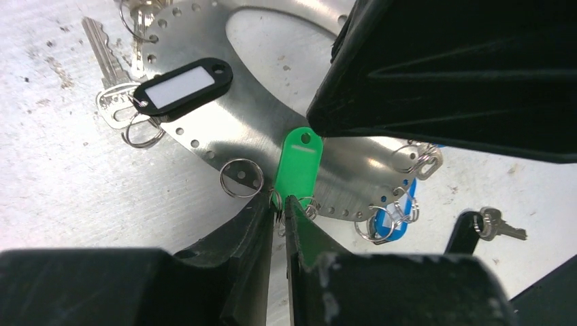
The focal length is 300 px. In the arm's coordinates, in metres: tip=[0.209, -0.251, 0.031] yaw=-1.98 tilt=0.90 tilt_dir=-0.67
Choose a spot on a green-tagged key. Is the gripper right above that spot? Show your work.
Green-tagged key: at (297, 172)
Where the gripper would land: (272, 197)
Error right in the picture ≈ 0.014 m
Error up in the picture ≈ 0.014 m
Picture right, in the arm's axes = (cos(yaw), sin(yaw)) = (cos(-1.98), sin(-1.98)) = (-0.398, -0.917)
Picture up, in the arm's axes = (-sin(yaw), cos(yaw)) = (0.917, -0.398)
Move = error right · picture right + error up · picture up = 0.014 · (-0.398, -0.917) + 0.014 · (0.917, -0.398) = (0.007, -0.018) m
Goal = tip + move = (0.209, -0.251) + (0.007, -0.018) = (0.216, -0.269) m
Length of the move = √(0.007² + (-0.018)²) = 0.019 m
Lined up (within 0.02 m)? 0.019 < 0.02, so yes
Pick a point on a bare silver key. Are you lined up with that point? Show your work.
Bare silver key: at (115, 74)
Where the gripper would land: (272, 197)
Error right in the picture ≈ -0.077 m
Error up in the picture ≈ 0.062 m
Picture right, in the arm's axes = (cos(yaw), sin(yaw)) = (cos(-1.98), sin(-1.98)) = (-0.398, -0.917)
Picture up, in the arm's axes = (-sin(yaw), cos(yaw)) = (0.917, -0.398)
Move = error right · picture right + error up · picture up = -0.077 · (-0.398, -0.917) + 0.062 · (0.917, -0.398) = (0.087, 0.046) m
Goal = tip + move = (0.209, -0.251) + (0.087, 0.046) = (0.296, -0.205) m
Length of the move = √(0.087² + 0.046²) = 0.098 m
Lined up (within 0.02 m)? 0.098 ≥ 0.02, so no
